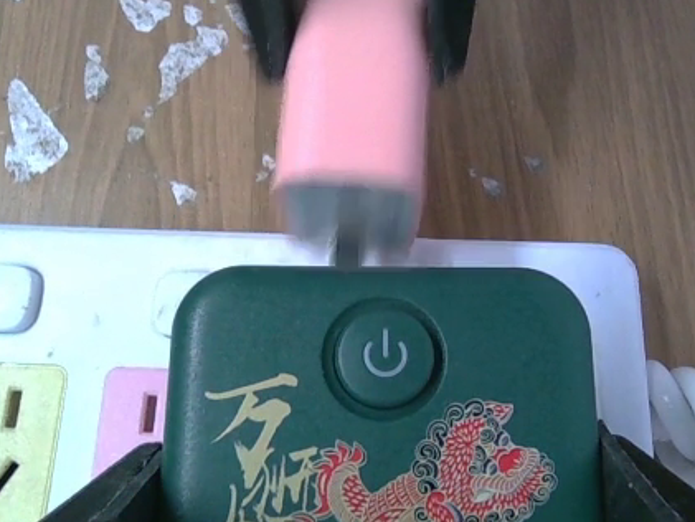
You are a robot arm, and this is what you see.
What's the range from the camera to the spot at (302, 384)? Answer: 3.2 in
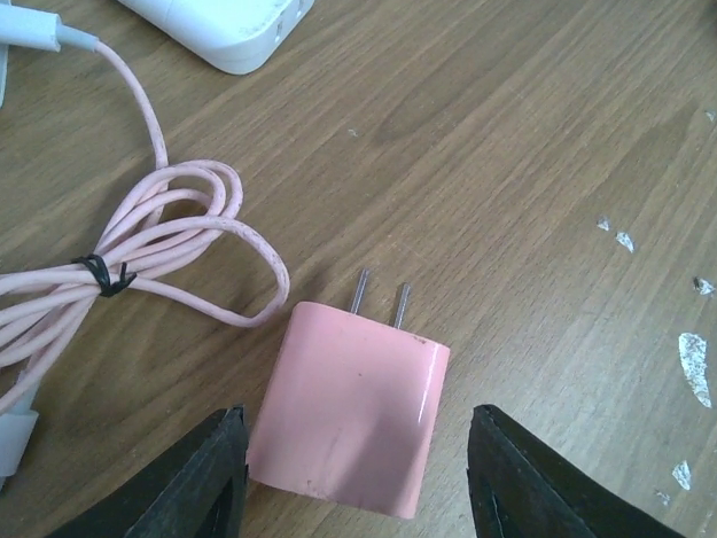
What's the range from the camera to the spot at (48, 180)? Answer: 4.8 in
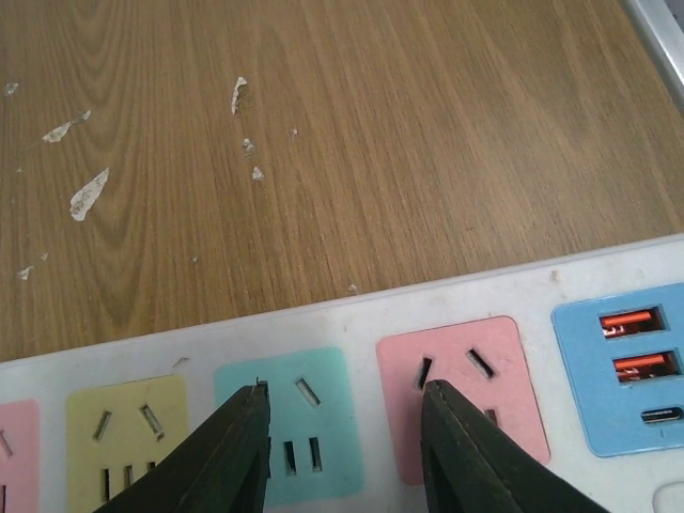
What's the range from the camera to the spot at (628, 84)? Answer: 5.5 in
